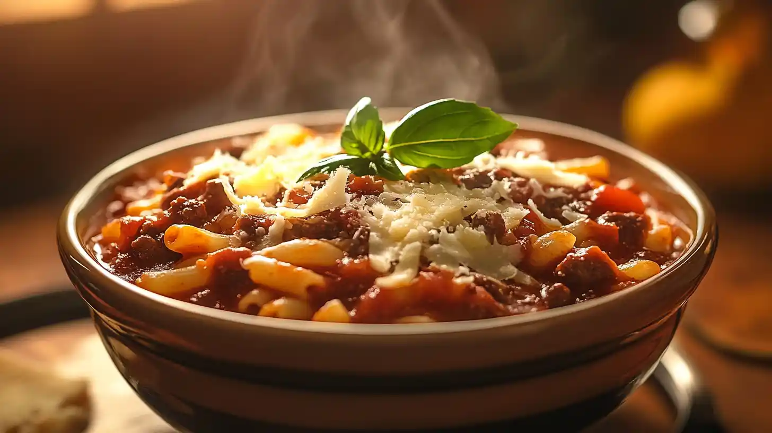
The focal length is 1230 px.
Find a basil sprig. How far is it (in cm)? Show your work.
Location: (415, 139)
Edge pixels: (301, 175), (516, 123)
Apparent size = √((516 − 301)² + (175 − 123)²) = 221 px
Actual size ≈ 5.4 cm
Depth = focal length × actual size / apparent size = 1230 × 5.4 / 221 = 30.1 cm
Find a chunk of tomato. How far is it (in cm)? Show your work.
Location: (615, 200)
Edge pixels: (592, 198), (645, 206)
Apparent size = √((645 − 592)² + (206 − 198)²) = 54 px
Actual size ≈ 1.4 cm
Depth = focal length × actual size / apparent size = 1230 × 1.4 / 54 = 31.9 cm
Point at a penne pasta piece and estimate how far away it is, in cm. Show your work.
Location: (282, 276)
Edge pixels: (242, 263), (323, 285)
Apparent size = √((323 − 242)² + (285 − 263)²) = 84 px
Actual size ≈ 1.8 cm
Depth = focal length × actual size / apparent size = 1230 × 1.8 / 84 = 26.4 cm
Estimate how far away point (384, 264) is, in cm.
26.5
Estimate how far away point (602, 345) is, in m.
0.248
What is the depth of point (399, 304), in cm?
25.8
